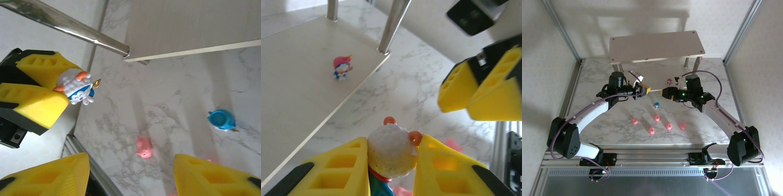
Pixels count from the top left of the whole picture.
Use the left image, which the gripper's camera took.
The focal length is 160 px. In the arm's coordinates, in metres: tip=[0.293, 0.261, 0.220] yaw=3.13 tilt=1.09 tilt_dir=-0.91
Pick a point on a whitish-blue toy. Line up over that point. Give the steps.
Whitish-blue toy: at (79, 91)
Spot straight below the gripper: (246, 158)
Error right in the picture ≈ -0.049 m
Error up in the picture ≈ 0.053 m
Picture right, in the arm's axes = (cos(yaw), sin(yaw)) = (cos(3.13), sin(3.13)) = (-1.000, 0.012)
Picture up, in the arm's axes = (-sin(yaw), cos(yaw)) = (-0.012, -1.000)
Move = error right * picture right + error up * picture up = -0.049 * (-1.000, 0.012) + 0.053 * (-0.012, -1.000) = (0.048, -0.054) m
New position = tip + move = (0.293, 0.261) + (0.048, -0.054) = (0.341, 0.207) m
Distance to move = sqrt(0.048^2 + (-0.054)^2) = 0.072 m
Lined up before moving (within 0.02 m)? 0.072 >= 0.02, so no
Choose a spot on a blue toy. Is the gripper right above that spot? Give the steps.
Blue toy: at (222, 119)
Spot straight below the gripper: (246, 158)
Error right in the picture ≈ -0.007 m
Error up in the picture ≈ 0.048 m
Picture right, in the arm's axes = (cos(yaw), sin(yaw)) = (cos(3.13), sin(3.13)) = (-1.000, 0.012)
Picture up, in the arm's axes = (-sin(yaw), cos(yaw)) = (-0.012, -1.000)
Move = error right * picture right + error up * picture up = -0.007 * (-1.000, 0.012) + 0.048 * (-0.012, -1.000) = (0.006, -0.048) m
New position = tip + move = (0.293, 0.261) + (0.006, -0.048) = (0.299, 0.213) m
Distance to move = sqrt(0.006^2 + (-0.048)^2) = 0.048 m
Lined up (within 0.02 m)? 0.048 >= 0.02, so no
